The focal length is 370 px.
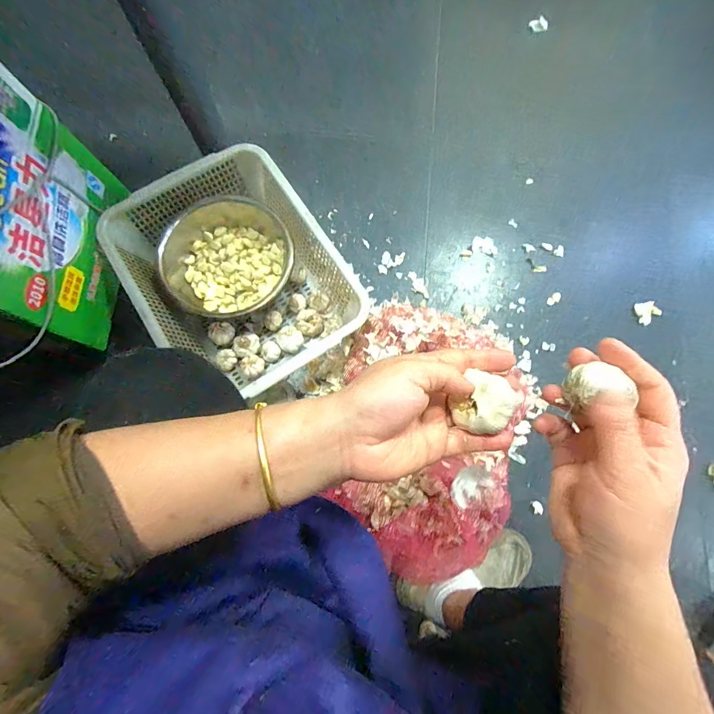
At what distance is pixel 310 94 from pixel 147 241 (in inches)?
19.99

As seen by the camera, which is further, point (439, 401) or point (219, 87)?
point (219, 87)

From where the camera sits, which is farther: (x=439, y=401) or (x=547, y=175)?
(x=547, y=175)

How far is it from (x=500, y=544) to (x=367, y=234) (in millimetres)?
704

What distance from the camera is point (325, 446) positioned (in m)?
0.235

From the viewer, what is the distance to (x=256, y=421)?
0.240 metres

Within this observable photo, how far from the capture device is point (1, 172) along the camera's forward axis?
0.553 metres

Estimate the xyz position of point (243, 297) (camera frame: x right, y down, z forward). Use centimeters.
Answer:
(-25.2, -13.1, 80.9)

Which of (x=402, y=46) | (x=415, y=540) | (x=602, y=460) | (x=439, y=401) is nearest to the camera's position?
(x=602, y=460)

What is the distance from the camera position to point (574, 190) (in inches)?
36.01

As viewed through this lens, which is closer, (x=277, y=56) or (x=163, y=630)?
(x=163, y=630)

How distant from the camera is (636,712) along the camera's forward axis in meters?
0.214

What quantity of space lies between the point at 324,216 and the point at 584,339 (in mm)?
661

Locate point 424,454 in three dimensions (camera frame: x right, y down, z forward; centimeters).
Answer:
(4.8, 6.9, 26.1)

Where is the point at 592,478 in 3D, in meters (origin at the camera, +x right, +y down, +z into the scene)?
(0.142, 0.073, 0.220)

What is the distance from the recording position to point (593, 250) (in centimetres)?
87.4

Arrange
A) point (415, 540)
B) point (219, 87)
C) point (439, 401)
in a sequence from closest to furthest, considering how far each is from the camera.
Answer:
point (439, 401) → point (415, 540) → point (219, 87)

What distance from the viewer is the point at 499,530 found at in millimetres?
671

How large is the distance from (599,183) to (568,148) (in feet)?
0.399

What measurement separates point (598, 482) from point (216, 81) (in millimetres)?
953

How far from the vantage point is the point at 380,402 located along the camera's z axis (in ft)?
0.760

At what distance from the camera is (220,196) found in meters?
0.793

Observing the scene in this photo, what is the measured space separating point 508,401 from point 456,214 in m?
0.732
